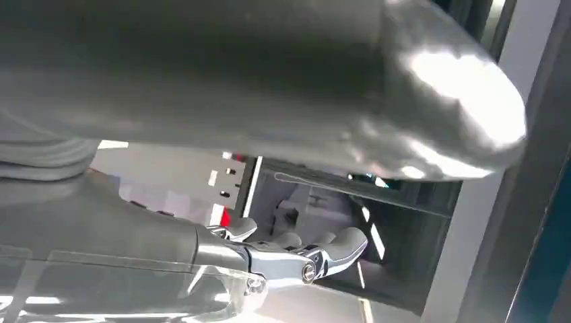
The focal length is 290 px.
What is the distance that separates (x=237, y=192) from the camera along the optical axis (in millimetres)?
1217

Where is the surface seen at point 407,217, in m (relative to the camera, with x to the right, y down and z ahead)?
(1.482, 0.651, 3.555)

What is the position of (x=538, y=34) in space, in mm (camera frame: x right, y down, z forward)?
(2663, -1367, 3046)

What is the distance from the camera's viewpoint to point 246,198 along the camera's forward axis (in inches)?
47.35

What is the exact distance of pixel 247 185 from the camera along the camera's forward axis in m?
1.21

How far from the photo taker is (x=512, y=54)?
3.06m

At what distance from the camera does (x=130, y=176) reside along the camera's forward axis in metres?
1.31

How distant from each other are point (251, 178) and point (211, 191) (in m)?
0.19

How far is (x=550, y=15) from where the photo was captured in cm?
304.1

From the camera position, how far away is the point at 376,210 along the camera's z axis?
3637mm

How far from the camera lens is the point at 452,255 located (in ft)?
10.08

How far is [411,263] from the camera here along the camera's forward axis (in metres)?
3.51

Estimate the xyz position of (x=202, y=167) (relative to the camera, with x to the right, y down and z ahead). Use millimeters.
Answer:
(-363, 14, 1266)
